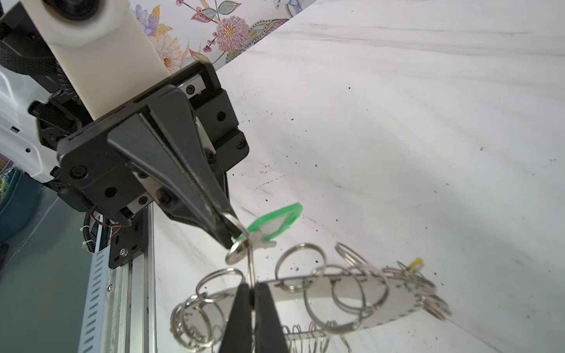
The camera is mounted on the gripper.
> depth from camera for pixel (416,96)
36 cm
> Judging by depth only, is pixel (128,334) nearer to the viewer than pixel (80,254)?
yes
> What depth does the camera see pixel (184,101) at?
13 cm
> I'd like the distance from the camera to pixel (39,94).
21 cm
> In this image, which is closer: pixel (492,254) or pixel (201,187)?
pixel (201,187)
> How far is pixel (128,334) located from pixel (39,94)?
29 cm
